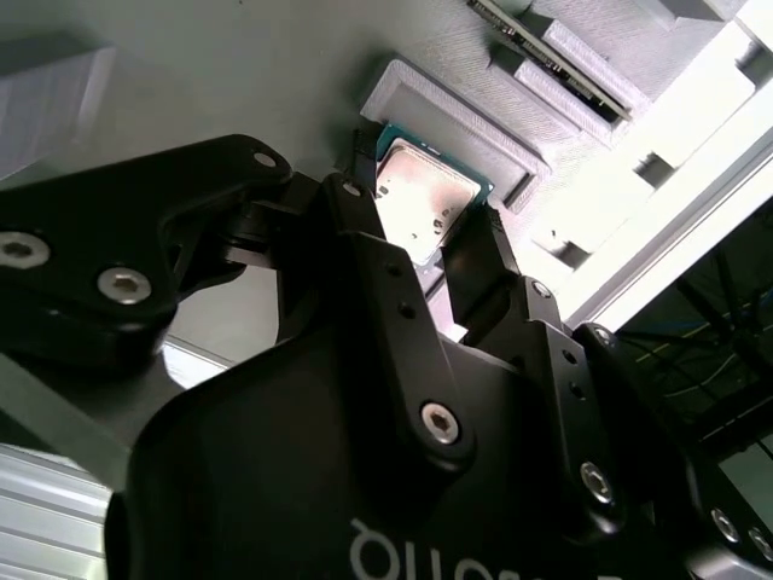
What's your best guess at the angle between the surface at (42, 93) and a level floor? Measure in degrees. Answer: 88
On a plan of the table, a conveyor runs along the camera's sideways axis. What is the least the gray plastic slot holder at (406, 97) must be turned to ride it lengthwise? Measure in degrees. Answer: 33
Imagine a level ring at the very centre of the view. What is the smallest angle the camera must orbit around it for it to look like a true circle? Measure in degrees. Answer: 35
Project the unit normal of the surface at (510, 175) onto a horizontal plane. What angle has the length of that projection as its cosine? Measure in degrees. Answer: 76
